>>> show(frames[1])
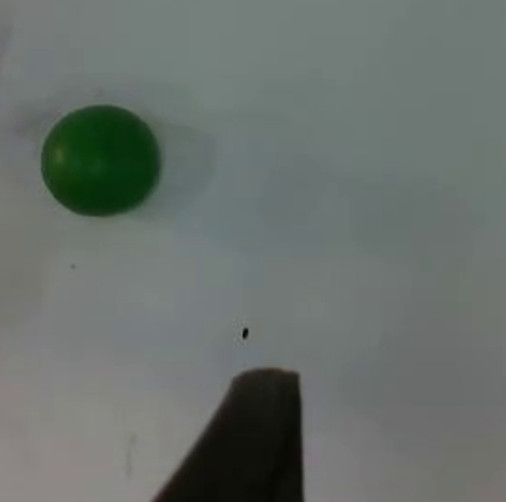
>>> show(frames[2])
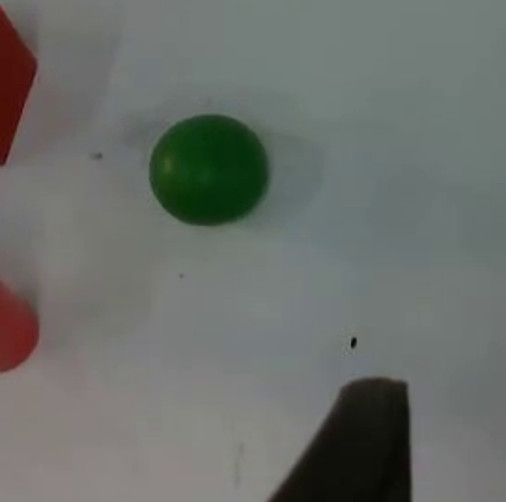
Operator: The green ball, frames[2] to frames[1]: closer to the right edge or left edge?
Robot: Left edge
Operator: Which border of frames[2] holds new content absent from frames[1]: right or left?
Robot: Left
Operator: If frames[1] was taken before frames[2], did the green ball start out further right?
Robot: No
